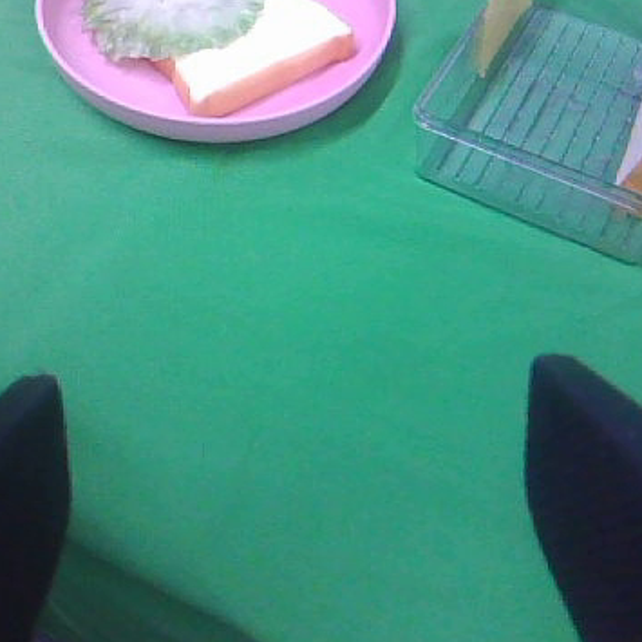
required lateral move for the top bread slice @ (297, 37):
right
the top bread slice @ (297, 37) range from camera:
20.1 inches
